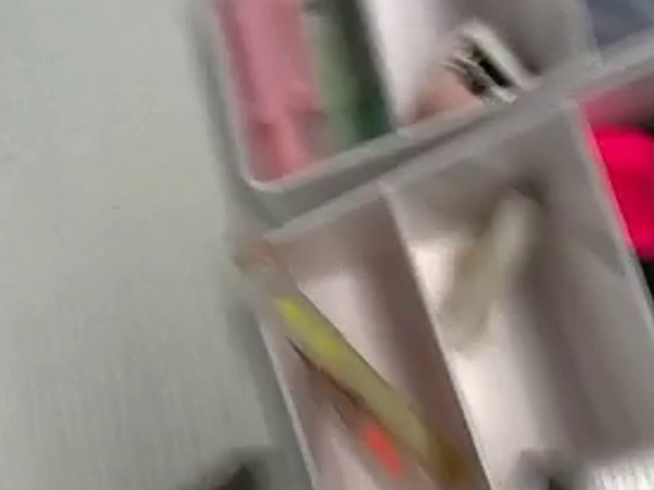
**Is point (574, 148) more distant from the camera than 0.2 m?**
Yes

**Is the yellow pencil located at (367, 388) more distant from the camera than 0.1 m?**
Yes

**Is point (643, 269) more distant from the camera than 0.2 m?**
Yes

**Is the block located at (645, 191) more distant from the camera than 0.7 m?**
No

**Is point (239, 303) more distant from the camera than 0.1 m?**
Yes

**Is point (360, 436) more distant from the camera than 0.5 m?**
No

